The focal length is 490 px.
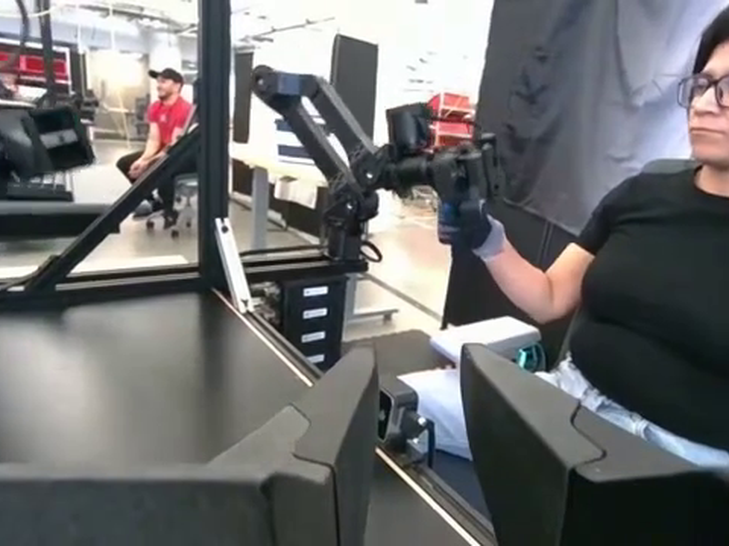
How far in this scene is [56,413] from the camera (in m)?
0.42

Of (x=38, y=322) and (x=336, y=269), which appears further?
(x=336, y=269)

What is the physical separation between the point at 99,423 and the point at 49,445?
0.04 m

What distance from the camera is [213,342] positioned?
569 millimetres

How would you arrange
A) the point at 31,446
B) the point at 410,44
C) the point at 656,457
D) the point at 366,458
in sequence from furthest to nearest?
1. the point at 410,44
2. the point at 31,446
3. the point at 366,458
4. the point at 656,457

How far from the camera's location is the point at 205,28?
26.05 inches

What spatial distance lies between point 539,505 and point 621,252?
76.9 cm

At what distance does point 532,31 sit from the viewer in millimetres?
2278

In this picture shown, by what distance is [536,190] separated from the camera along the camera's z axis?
2339 mm

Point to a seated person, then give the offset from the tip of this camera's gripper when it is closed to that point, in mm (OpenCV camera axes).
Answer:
(706,288), offset (439, 1, 523)

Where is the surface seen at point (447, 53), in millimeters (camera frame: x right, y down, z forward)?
(657, -1738, 3886)

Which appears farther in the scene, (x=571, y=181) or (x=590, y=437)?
(x=571, y=181)

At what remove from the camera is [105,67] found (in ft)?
12.46

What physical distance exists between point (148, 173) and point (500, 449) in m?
0.71

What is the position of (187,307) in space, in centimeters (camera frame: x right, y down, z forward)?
(-23.6, 4.6, 66.3)

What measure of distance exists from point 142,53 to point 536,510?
4.48 meters

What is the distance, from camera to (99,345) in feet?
1.77

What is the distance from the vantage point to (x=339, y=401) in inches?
2.97
